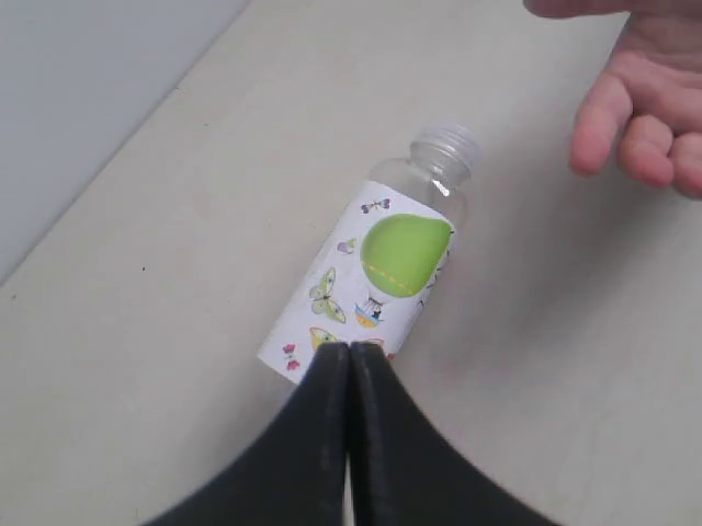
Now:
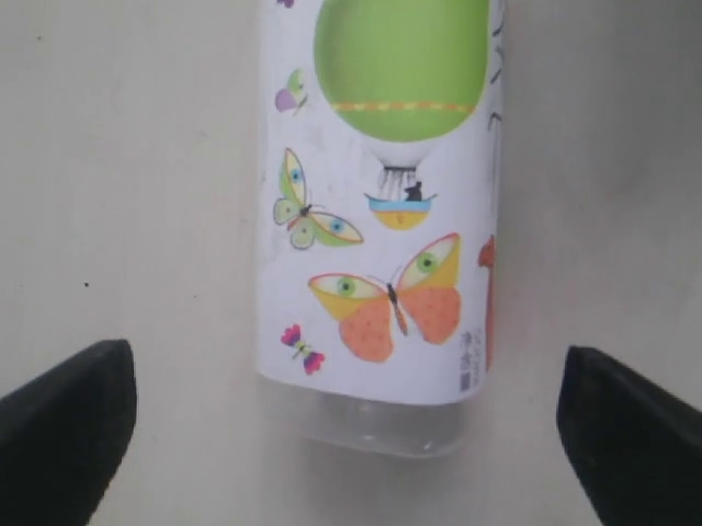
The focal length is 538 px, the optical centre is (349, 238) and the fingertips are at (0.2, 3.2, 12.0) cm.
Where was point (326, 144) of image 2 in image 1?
[350, 274]
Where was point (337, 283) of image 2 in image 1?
[323, 335]
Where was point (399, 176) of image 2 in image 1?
[373, 305]
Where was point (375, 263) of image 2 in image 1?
[345, 335]
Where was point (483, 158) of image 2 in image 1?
[408, 316]
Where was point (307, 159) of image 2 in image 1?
[339, 276]
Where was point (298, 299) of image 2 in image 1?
[301, 334]
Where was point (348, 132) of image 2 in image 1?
[362, 275]
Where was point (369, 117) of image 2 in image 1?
[374, 274]
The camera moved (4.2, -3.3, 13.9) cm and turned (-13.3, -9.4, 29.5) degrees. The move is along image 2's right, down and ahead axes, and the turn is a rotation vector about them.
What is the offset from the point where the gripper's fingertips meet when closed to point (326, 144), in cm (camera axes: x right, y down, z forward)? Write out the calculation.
Match in image 1: (350, 274)
Lens distortion: small
Corrected for the turn = (350, 274) rotated by (13.3, 9.4, -29.5) degrees = (422, 125)
Disparity in x = 422 - 326 = 96 px
Pixels from centre = 422 - 349 = 73 px
Depth = (focal length × move right - pixels from centre × move ahead) / disparity = (538 × 4.2 - 73 × 13.9) / 96 = (2259.6 - 1014.7) / 96 = 1244.9 / 96 = 13.0 cm
Right of the camera = (x - centre x) × depth / focal length = (326 - 349) × 13.0 / 538 = -0.6 cm
Down from the camera = (y - centre y) × depth / focal length = (144 - 238) × 13.0 / 538 = -2.3 cm
Offset = (right, down, depth) - fingertips = (-0.6, -2.3, 13.0) - (0.2, 3.2, 12.0) = (-0.8, -5.5, 1.0) cm
Between the fingers? no
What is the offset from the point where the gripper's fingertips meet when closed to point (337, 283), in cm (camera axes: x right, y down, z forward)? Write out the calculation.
Match in image 1: (323, 335)
Lens distortion: small
Corrected for the turn = (323, 335) rotated by (13.3, 9.4, -29.5) degrees = (427, 192)
Disparity in y = 192 - 283 = -91 px
Pixels from centre = 192 - 238 = -46 px
Depth = (focal length × move down - pixels from centre × move ahead) / disparity = (538 × (-3.3) - (-46) × 13.9) / (-91) = (-1775.4 - (-639.4)) / (-91) = -1136 / (-91) = 12.5 cm
Right of the camera = (x - centre x) × depth / focal length = (337 - 349) × 12.5 / 538 = -0.3 cm
Down from the camera = (y - centre y) × depth / focal length = (283 - 238) × 12.5 / 538 = 1.0 cm
Offset = (right, down, depth) - fingertips = (-0.3, 1.0, 12.5) - (0.2, 3.2, 12.0) = (-0.5, -2.2, 0.5) cm
Between the fingers? no
